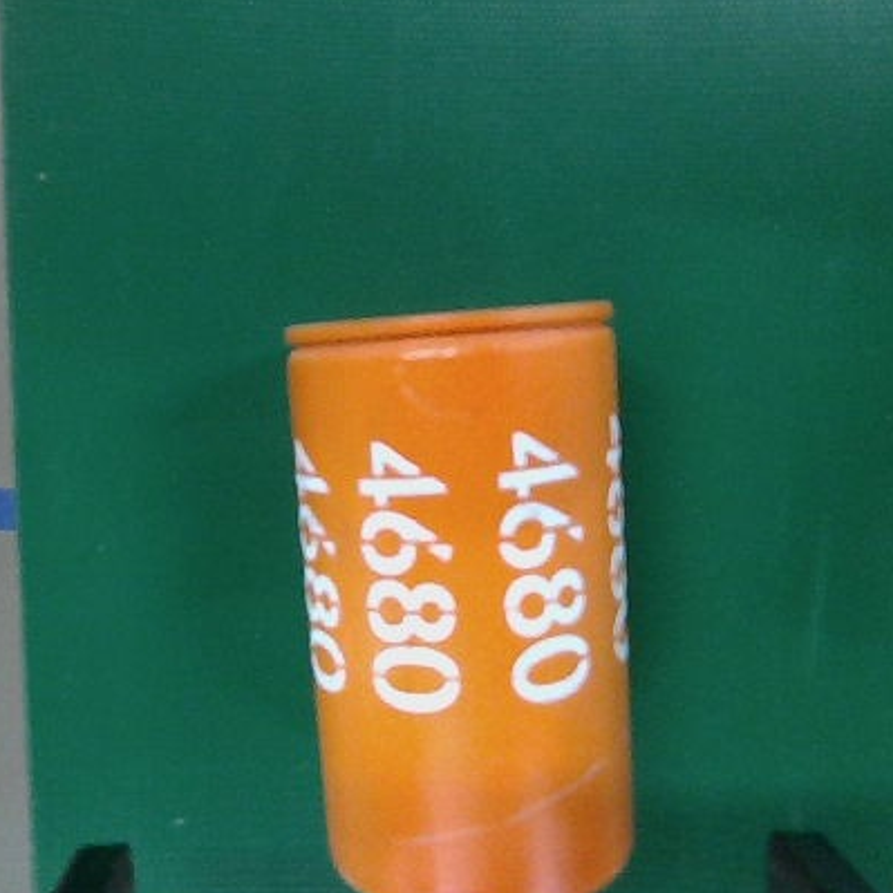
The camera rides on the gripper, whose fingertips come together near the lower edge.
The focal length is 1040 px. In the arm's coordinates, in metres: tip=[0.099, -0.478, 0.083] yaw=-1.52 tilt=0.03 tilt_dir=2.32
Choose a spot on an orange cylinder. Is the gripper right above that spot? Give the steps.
Orange cylinder: at (455, 433)
Going straight down, the gripper lands at: (443, 862)
Error right in the image ≈ 0.001 m
Error up in the image ≈ 0.068 m
Image right, in the arm's axes = (cos(yaw), sin(yaw)) = (cos(-1.52), sin(-1.52)) = (0.051, -0.999)
Image up, in the arm's axes = (-sin(yaw), cos(yaw)) = (0.999, 0.051)
Move = error right × image right + error up × image up = 0.001 × (0.051, -0.999) + 0.068 × (0.999, 0.051) = (0.068, 0.002) m
New position = tip + move = (0.099, -0.478) + (0.068, 0.002) = (0.167, -0.476) m
Length of the move = √(0.068² + 0.002²) = 0.068 m
Lined up (within 0.02 m)? 0.068 ≥ 0.02, so no
